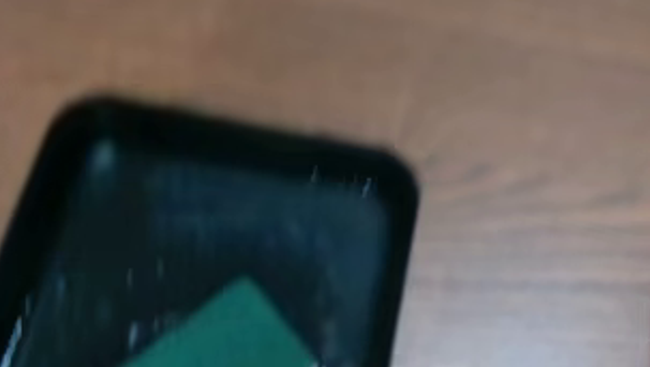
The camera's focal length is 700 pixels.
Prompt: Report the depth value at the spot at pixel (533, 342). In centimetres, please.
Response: 34.9 centimetres

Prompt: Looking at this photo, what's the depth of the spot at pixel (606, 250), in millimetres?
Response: 369 millimetres

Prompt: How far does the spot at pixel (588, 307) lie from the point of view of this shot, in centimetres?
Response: 35.6 centimetres

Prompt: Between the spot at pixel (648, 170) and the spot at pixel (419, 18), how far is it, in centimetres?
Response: 16.2 centimetres

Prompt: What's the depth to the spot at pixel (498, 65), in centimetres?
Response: 41.4 centimetres

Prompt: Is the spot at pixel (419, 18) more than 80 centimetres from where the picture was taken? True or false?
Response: false

